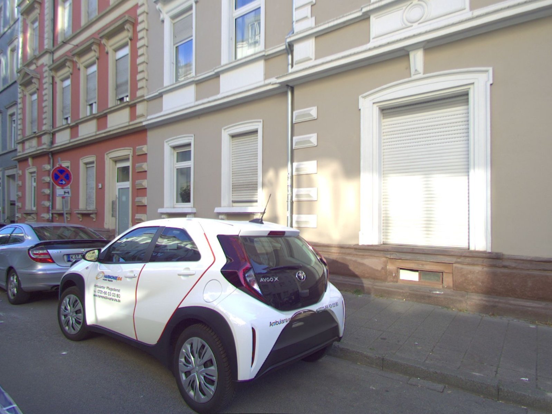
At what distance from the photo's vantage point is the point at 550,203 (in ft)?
16.0

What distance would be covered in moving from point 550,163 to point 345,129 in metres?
3.04

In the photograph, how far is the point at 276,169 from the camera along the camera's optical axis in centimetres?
777

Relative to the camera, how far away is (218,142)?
28.9 ft

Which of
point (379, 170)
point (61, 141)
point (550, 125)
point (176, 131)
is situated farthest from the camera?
point (61, 141)

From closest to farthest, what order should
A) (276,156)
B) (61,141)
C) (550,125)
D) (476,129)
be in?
(550,125) < (476,129) < (276,156) < (61,141)

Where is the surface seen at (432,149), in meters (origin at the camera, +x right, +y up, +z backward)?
(2.62, 0.94, -5.96)

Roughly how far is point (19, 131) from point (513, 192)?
20.6 meters

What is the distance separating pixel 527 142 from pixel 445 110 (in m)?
1.32

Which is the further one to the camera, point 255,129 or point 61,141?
point 61,141

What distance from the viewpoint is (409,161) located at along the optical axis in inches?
244

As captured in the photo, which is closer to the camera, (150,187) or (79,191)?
(150,187)

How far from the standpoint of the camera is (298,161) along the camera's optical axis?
7.14 metres

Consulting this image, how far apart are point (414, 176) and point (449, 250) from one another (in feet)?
4.43

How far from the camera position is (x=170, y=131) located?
9991 millimetres

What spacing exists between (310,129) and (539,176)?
3740 millimetres

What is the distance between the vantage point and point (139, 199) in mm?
10674

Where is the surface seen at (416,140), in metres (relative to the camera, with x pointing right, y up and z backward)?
(2.41, 1.12, -6.09)

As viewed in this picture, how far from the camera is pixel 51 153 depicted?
1483 cm

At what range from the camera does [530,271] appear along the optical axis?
489 cm

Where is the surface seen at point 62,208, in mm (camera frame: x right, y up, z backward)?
(-9403, -79, -14611)

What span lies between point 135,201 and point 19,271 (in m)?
5.40

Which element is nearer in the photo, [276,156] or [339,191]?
[339,191]
